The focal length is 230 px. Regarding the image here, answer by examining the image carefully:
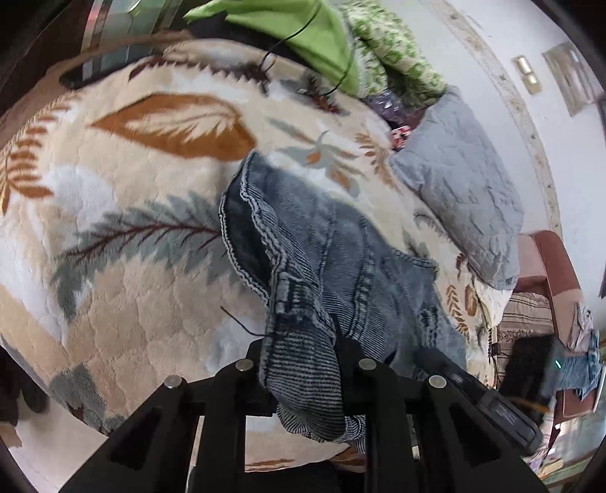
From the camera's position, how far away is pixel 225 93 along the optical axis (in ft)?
0.710

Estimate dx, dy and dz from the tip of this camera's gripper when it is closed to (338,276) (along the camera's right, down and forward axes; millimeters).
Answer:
(23, -25, 16)

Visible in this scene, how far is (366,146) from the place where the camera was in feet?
1.317

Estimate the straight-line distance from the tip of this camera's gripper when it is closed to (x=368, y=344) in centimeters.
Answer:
5.6

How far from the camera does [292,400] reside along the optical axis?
0.230 feet

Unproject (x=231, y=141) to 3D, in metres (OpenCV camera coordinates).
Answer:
(-0.066, -0.113, 0.191)

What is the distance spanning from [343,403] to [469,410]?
4.4 centimetres

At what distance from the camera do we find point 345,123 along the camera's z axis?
395 millimetres

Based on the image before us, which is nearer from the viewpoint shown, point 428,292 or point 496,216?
point 428,292

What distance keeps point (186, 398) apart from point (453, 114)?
0.731m

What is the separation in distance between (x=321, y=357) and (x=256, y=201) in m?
0.086

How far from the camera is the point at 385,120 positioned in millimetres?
524

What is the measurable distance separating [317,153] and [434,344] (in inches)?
11.73

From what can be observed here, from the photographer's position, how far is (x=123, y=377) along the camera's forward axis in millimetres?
93

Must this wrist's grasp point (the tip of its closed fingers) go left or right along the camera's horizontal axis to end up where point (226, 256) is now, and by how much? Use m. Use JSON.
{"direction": "left", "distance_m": 0.052}

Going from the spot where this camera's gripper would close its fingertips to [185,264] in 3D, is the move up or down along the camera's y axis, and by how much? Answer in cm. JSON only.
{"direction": "up", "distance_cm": 3.3}

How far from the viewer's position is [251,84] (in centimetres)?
26.1

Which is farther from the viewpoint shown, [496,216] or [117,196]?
[496,216]

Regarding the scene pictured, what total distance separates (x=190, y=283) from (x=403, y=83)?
0.748 metres

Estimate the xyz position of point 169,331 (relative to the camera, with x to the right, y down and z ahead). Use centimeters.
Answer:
(-7.8, 4.1, 11.7)

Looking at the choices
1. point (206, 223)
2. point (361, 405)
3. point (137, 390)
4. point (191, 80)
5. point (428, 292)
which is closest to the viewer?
point (361, 405)

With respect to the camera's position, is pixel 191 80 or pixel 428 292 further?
pixel 428 292

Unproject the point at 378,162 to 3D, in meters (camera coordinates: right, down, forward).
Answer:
(0.148, -0.192, 0.409)

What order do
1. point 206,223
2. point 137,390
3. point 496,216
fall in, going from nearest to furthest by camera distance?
1. point 137,390
2. point 206,223
3. point 496,216

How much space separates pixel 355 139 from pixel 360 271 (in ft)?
1.086

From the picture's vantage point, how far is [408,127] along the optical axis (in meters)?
0.545

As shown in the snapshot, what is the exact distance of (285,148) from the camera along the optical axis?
246 millimetres
